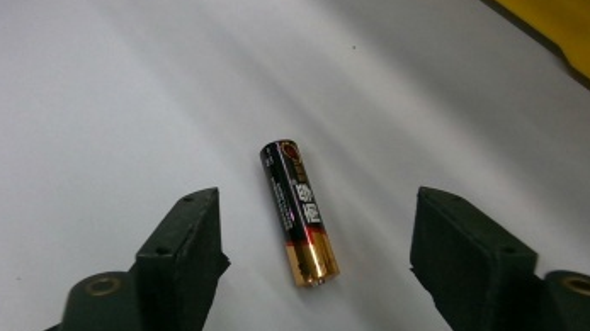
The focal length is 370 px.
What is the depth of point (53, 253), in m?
0.126
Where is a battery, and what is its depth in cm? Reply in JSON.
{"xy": [313, 263], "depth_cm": 11.3}
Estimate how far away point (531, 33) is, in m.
0.159
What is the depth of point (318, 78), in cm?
15.2
